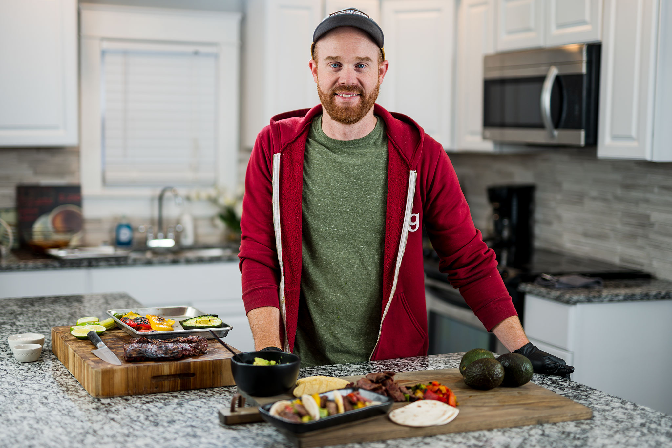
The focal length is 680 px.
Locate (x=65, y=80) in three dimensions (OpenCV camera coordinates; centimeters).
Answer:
(-138, -73, 348)

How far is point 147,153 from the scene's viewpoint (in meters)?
4.02

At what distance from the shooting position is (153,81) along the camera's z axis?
13.1 feet

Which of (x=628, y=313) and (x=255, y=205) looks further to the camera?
(x=628, y=313)

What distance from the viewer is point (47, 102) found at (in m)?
3.46

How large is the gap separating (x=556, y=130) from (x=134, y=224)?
7.89ft

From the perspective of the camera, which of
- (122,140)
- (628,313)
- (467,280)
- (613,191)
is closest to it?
(467,280)

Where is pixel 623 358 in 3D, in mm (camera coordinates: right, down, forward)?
(1179, 550, 2799)

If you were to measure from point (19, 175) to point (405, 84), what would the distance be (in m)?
2.20

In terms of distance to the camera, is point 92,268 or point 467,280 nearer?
point 467,280

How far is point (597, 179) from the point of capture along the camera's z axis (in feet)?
11.0

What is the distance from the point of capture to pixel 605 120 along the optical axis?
286 cm

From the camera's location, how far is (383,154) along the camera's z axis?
1883 mm

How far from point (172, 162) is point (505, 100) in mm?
1957

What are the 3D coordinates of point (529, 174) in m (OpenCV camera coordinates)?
(1.09, -0.28, 3.86)

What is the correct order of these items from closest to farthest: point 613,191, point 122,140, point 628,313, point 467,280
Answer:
1. point 467,280
2. point 628,313
3. point 613,191
4. point 122,140

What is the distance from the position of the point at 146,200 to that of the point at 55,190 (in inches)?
19.6

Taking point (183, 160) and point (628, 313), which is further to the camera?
point (183, 160)

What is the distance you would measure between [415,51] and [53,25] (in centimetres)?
191

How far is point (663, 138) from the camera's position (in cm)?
264

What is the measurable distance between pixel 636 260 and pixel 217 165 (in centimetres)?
239

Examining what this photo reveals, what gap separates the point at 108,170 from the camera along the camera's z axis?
3.95 metres

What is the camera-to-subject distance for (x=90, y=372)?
1351mm
